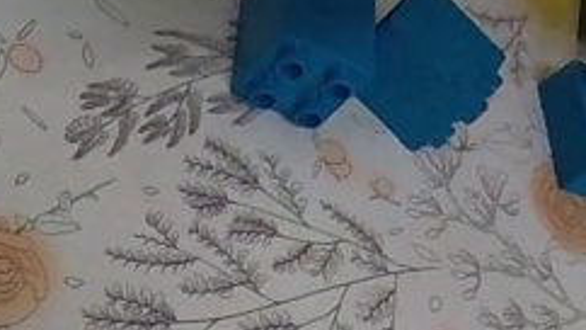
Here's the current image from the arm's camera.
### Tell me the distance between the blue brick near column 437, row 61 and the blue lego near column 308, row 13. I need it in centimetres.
Around 4.8 centimeters

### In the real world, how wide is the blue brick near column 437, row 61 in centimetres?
Around 4.2 centimeters

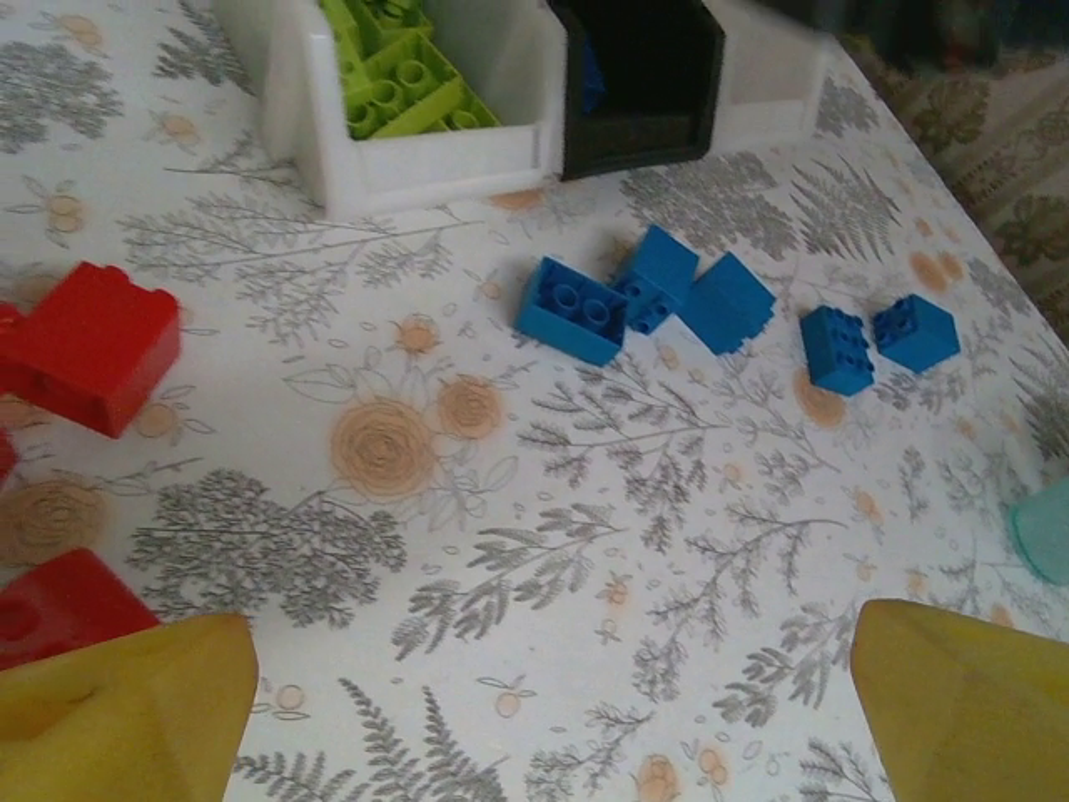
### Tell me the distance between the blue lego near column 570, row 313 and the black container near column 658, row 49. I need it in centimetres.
Around 19.7 centimeters

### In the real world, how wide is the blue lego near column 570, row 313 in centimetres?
Around 5.1 centimeters

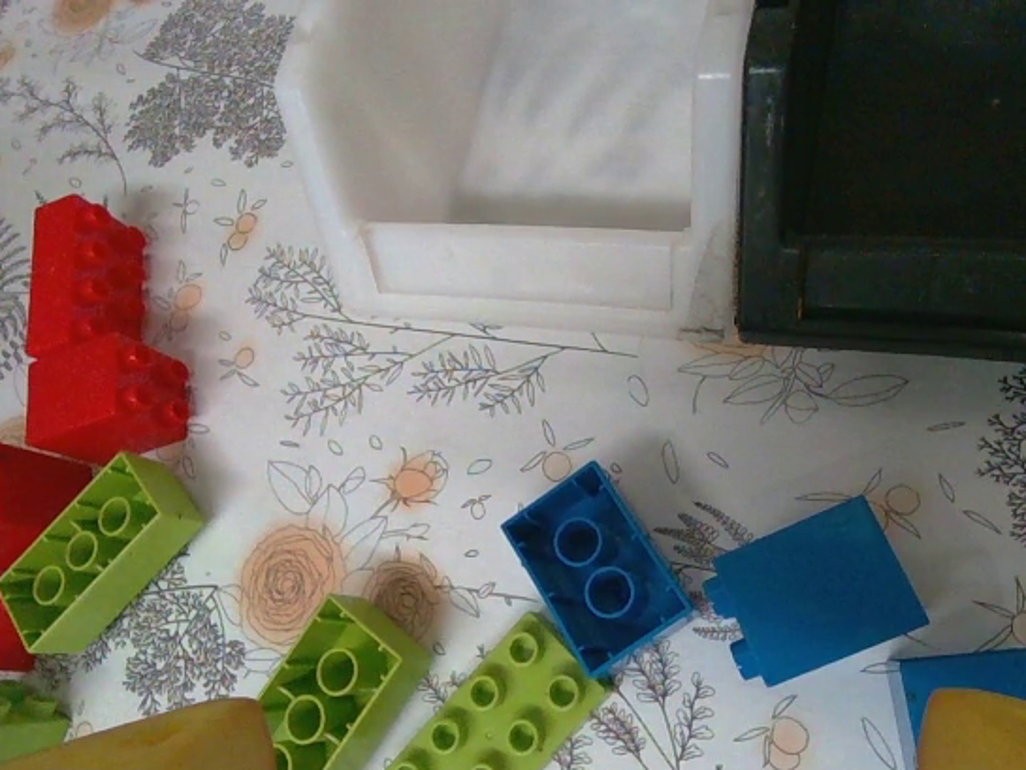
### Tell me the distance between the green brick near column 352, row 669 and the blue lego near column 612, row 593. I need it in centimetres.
Around 8.3 centimeters

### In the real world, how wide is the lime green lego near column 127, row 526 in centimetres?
Around 3.7 centimeters

